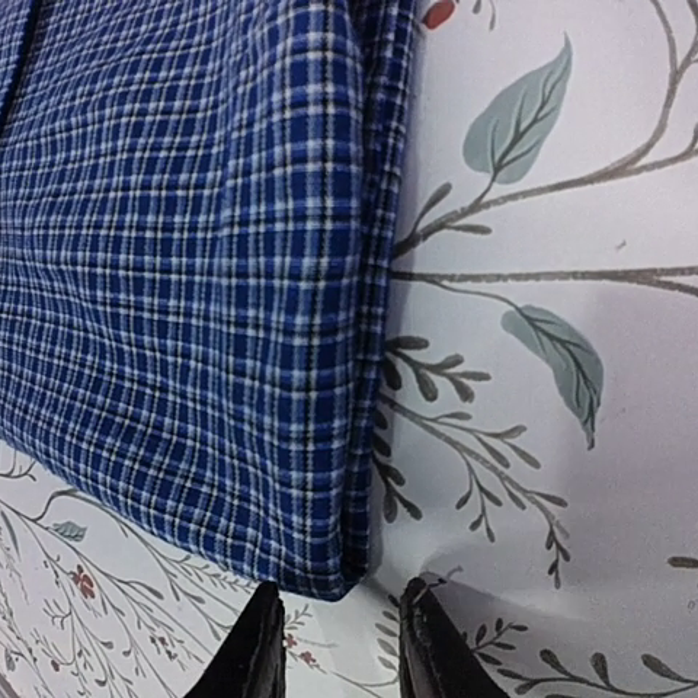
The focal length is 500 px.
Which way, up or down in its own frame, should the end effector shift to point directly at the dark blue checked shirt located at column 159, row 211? You'd move up.
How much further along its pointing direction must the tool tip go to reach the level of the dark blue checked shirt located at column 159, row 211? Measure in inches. Still 1.9 in.
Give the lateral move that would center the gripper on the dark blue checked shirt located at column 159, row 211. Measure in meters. From here, 0.041 m left.
